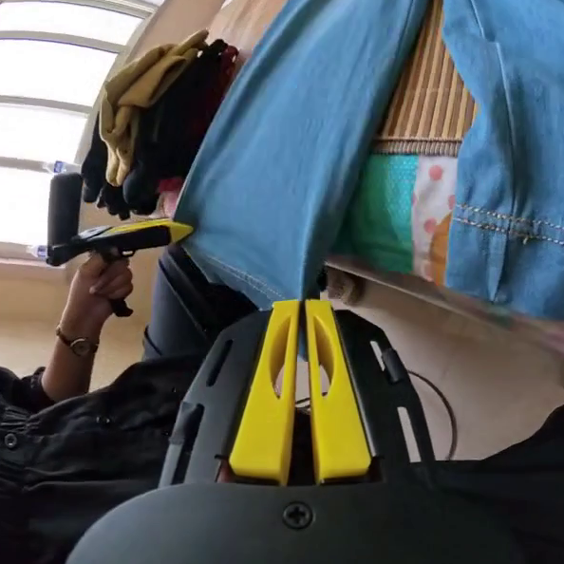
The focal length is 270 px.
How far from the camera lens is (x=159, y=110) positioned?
1.174 ft

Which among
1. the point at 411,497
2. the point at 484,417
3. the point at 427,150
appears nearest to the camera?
the point at 411,497

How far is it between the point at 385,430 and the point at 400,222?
12.8 centimetres

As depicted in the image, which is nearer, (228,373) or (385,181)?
(228,373)

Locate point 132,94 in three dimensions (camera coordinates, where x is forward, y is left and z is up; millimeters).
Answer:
(326, 233, 295)

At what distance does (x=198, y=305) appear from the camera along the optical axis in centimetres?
39.9

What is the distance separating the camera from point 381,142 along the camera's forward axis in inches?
6.11

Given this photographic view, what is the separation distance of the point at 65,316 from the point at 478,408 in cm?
87.6

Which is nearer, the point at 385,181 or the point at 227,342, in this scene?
the point at 227,342

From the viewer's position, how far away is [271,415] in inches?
2.66

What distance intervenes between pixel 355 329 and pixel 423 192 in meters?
0.10

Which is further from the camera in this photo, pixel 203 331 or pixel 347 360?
pixel 203 331

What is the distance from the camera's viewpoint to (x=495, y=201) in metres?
0.10

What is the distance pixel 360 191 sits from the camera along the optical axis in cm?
17.0

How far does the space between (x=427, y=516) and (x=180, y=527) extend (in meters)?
0.05

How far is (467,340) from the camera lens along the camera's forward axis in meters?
0.57

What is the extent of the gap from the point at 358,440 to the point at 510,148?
134 millimetres

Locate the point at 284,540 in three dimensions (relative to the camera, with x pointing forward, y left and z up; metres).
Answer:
(0.035, 0.000, -0.047)

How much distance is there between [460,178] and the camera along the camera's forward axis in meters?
0.11

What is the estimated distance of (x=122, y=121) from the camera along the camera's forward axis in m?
0.34

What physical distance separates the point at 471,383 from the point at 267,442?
725mm

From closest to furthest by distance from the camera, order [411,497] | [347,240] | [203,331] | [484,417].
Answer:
[411,497] < [347,240] < [203,331] < [484,417]

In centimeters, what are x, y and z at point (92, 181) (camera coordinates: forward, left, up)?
(56.1, 47.7, 26.1)
